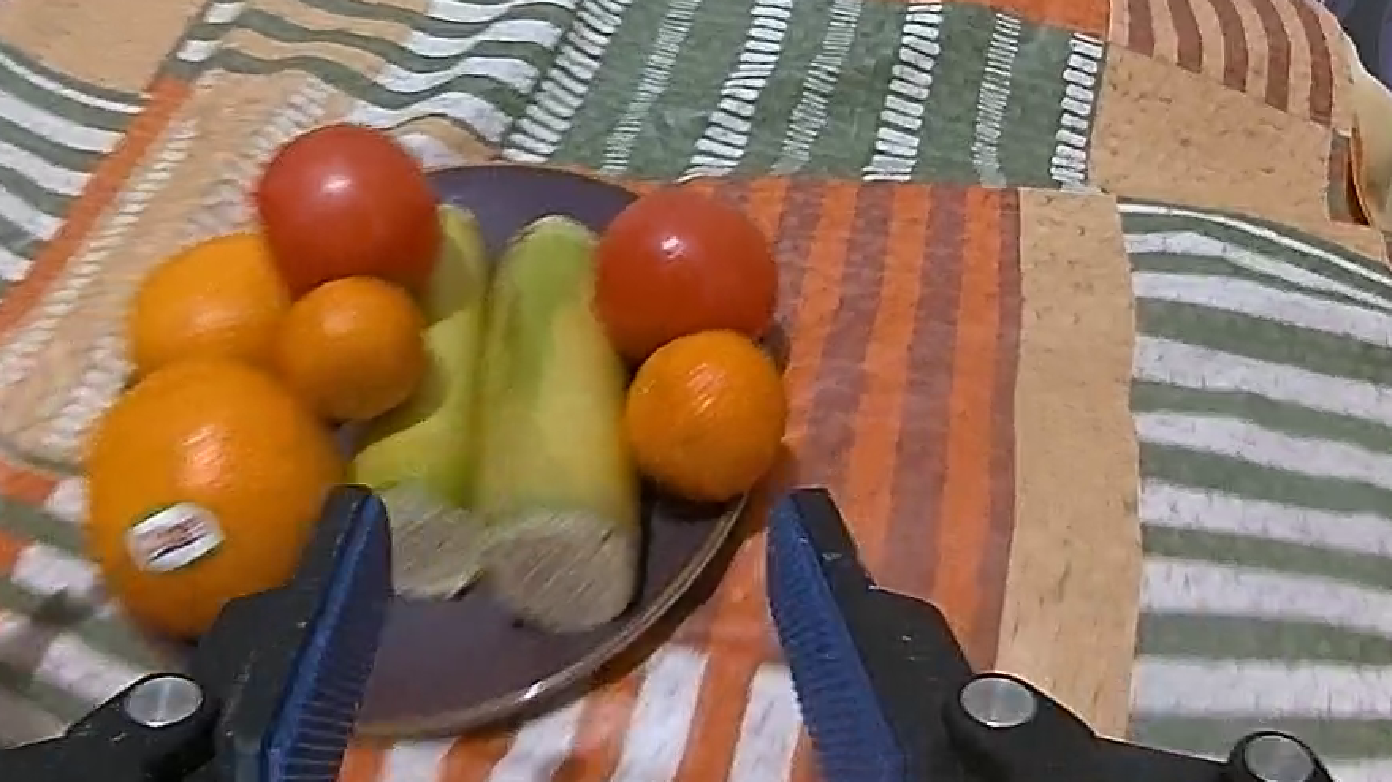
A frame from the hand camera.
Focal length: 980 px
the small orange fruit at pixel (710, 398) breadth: 3.5 cm
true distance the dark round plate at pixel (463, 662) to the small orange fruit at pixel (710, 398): 8.2 cm
